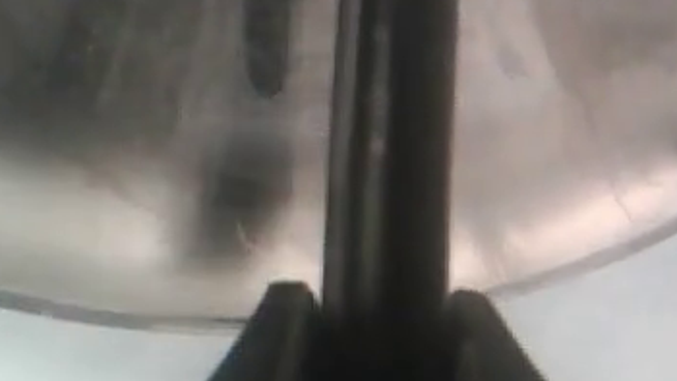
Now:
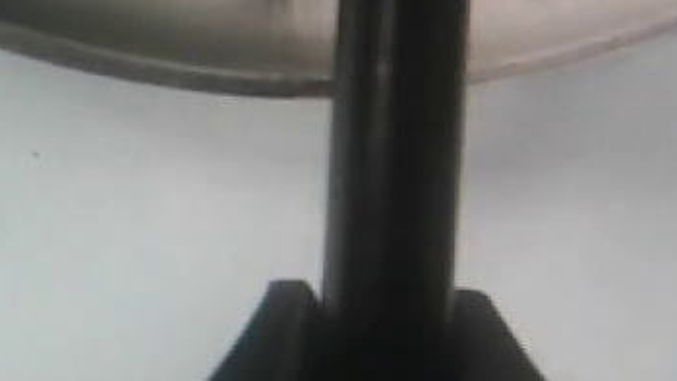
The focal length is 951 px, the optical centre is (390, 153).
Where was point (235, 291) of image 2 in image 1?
out of view
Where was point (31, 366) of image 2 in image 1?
out of view
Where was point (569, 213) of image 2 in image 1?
out of view
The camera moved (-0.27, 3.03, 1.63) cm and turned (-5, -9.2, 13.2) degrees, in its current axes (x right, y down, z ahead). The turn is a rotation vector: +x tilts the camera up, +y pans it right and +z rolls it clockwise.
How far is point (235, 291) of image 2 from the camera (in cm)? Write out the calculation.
In image 1: out of view, so can't triangulate
Depth by eye ≈ 15.8 cm
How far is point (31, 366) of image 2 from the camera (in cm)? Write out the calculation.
In image 1: out of view, so can't triangulate
Depth by eye ≈ 15.7 cm
